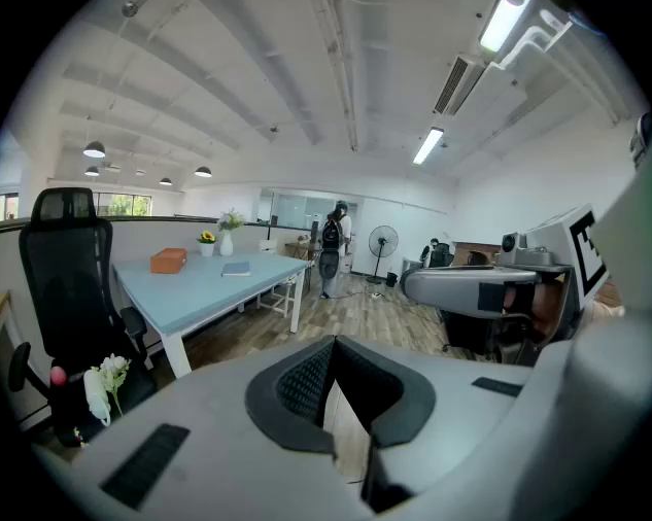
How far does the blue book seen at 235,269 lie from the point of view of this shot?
It's 0.81 m away.
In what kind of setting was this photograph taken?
The photograph was taken indoors, in a bright, office-like room.
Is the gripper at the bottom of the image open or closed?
The gripper appears to be partly open, with a gap between its dark fingers that meet or nearly meet at the far end.
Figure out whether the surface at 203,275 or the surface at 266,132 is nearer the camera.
Looks like the surface at 203,275.
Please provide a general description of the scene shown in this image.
The image is a wide-angle view of a bright room with white walls, a white ceiling and a wood-look floor. A light blue table holding flowers, a book and an orange-brown box stands on the left beside a black office chair, on which a vase of white flowers and a pink object can be seen. A standing fan and a figure wearing dark items are visible further back, and grey and white equipment is on the right.
